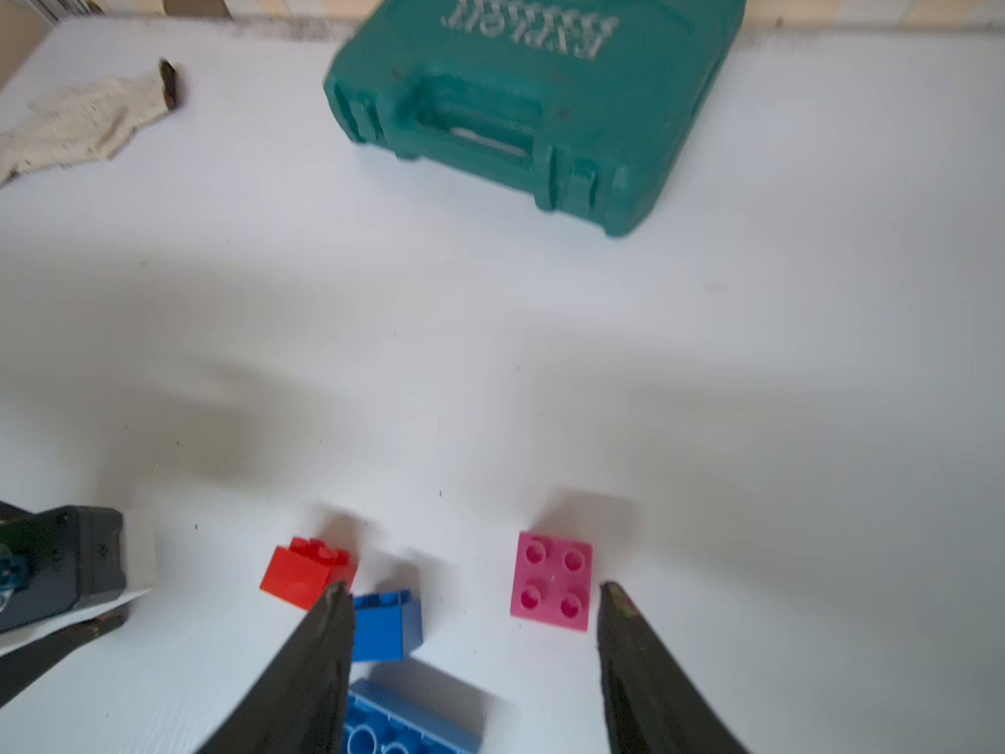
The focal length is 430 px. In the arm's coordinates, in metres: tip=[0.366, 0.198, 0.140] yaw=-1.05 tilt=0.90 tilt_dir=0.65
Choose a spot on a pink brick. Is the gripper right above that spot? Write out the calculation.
Pink brick: at (551, 581)
Spot straight below the gripper: (507, 598)
Offset right in the picture ≈ 0.018 m
Offset up in the picture ≈ 0.006 m
Picture right, in the arm's axes = (cos(yaw), sin(yaw)) = (cos(-1.05), sin(-1.05)) = (0.498, -0.867)
Picture up, in the arm's axes = (-sin(yaw), cos(yaw)) = (0.867, 0.498)
Move = offset right × picture right + offset up × picture up = 0.018 × (0.498, -0.867) + 0.006 × (0.867, 0.498) = (0.014, -0.013) m
New position = tip + move = (0.366, 0.198) + (0.014, -0.013) = (0.380, 0.185) m
Distance to move = √(0.014² + (-0.013)²) = 0.019 m
Lined up (within 0.02 m)? 0.019 < 0.02, so yes
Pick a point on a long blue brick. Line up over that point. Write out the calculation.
Long blue brick: at (408, 725)
Spot straight below the gripper: (507, 598)
Offset right in the picture ≈ -0.045 m
Offset up in the picture ≈ -0.047 m
Picture right, in the arm's axes = (cos(yaw), sin(yaw)) = (cos(-1.05), sin(-1.05)) = (0.498, -0.867)
Picture up, in the arm's axes = (-sin(yaw), cos(yaw)) = (0.867, 0.498)
Move = offset right × picture right + offset up × picture up = -0.045 × (0.498, -0.867) + (-0.047) × (0.867, 0.498) = (-0.063, 0.016) m
New position = tip + move = (0.366, 0.198) + (-0.063, 0.016) = (0.303, 0.214) m
Distance to move = √((-0.063)² + 0.016²) = 0.065 m
Lined up to begin with (within 0.02 m)? 0.065 ≥ 0.02, so no
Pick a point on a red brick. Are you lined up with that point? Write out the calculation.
Red brick: at (306, 576)
Spot straight below the gripper: (507, 598)
Offset right in the picture ≈ -0.094 m
Offset up in the picture ≈ 0.007 m
Picture right, in the arm's axes = (cos(yaw), sin(yaw)) = (cos(-1.05), sin(-1.05)) = (0.498, -0.867)
Picture up, in the arm's axes = (-sin(yaw), cos(yaw)) = (0.867, 0.498)
Move = offset right × picture right + offset up × picture up = -0.094 × (0.498, -0.867) + 0.007 × (0.867, 0.498) = (-0.041, 0.085) m
New position = tip + move = (0.366, 0.198) + (-0.041, 0.085) = (0.325, 0.283) m
Distance to move = √((-0.041)² + 0.085²) = 0.094 m
Lined up (within 0.02 m)? 0.094 ≥ 0.02, so no
